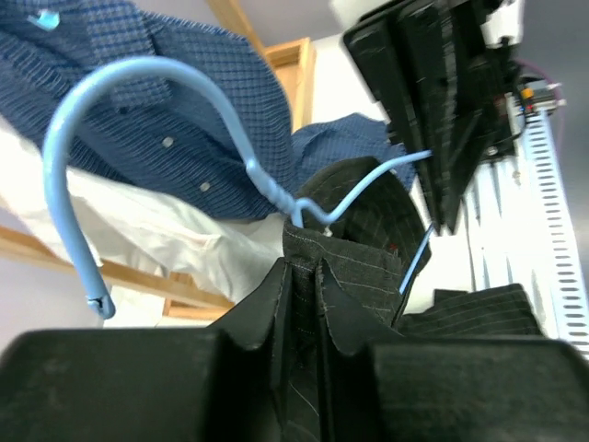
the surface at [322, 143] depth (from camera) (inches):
25
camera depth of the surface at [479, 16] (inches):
8
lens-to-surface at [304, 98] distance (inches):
27
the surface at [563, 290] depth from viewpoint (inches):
18
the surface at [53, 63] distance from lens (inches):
15
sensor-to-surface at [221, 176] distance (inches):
22
